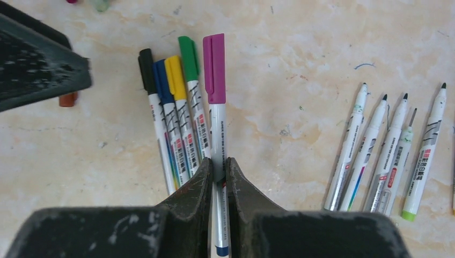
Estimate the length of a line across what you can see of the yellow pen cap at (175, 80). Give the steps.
Physical size ≈ 3.9 cm
Opposite edges: (171, 57), (179, 99)
Apparent size = √((179 − 171)² + (99 − 57)²) = 43 px
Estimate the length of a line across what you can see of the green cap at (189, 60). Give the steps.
Physical size ≈ 4.1 cm
Opposite edges: (185, 36), (193, 80)
Apparent size = √((193 − 185)² + (80 − 36)²) = 45 px
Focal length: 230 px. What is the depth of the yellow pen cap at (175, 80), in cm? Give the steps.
Distance = focal length × physical size ÷ apparent size = 230 × 3.9 ÷ 43 = 20.9 cm
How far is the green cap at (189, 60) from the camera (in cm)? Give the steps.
Distance = focal length × physical size ÷ apparent size = 230 × 4.1 ÷ 45 = 21.0 cm
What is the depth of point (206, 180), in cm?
10.4
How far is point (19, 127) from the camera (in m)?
0.214
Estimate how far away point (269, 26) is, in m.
0.222
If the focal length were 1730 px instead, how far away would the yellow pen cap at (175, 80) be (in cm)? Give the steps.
Distance = focal length × physical size ÷ apparent size = 1730 × 3.9 ÷ 43 = 156.9 cm
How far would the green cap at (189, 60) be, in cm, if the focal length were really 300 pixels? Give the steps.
Distance = focal length × physical size ÷ apparent size = 300 × 4.1 ÷ 45 = 27.3 cm
